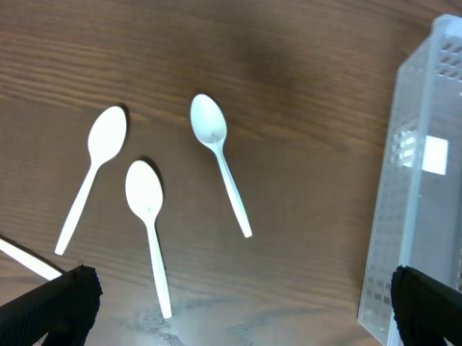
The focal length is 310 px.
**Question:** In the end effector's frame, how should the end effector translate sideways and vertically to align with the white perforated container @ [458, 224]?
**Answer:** Go 0.263 m to the right and 0.148 m down.

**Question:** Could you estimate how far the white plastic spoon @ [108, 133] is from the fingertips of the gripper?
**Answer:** approx 0.301 m

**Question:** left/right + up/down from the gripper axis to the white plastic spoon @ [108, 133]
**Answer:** To line the gripper up with the white plastic spoon @ [108, 133] in its own frame, it should move 0.149 m to the left and 0.039 m down.

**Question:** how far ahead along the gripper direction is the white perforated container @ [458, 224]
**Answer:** 0.241 m along the approach axis.

